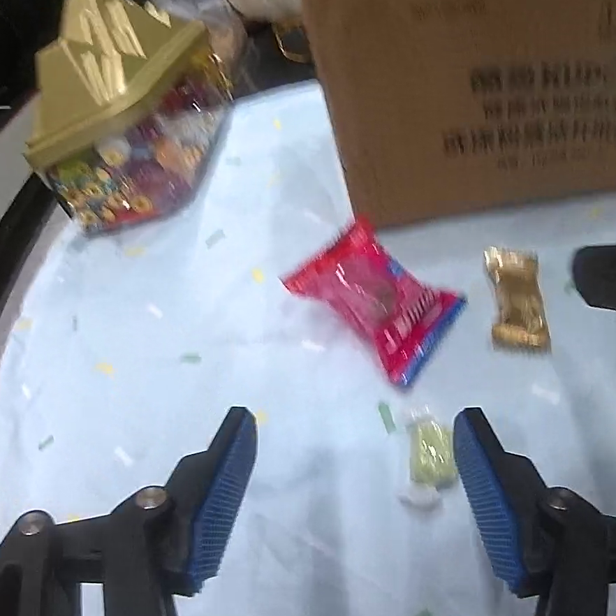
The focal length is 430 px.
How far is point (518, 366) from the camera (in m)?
0.18
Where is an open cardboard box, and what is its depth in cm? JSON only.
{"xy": [506, 68], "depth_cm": 17.0}
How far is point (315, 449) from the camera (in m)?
0.18
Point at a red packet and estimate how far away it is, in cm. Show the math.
Pixel: (378, 307)
Endpoints: (324, 248), (437, 347)
Apparent span = √((437 - 324)² + (347 - 248)²) = 150 px
True span ≈ 7.0 cm
Distance = focal length × true span / apparent span = 430 × 7.0 / 150 = 20.1 cm
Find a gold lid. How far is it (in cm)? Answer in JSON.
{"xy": [114, 97], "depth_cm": 23.2}
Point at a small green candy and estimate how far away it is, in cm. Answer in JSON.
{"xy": [431, 452], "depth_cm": 16.1}
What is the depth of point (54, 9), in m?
0.98
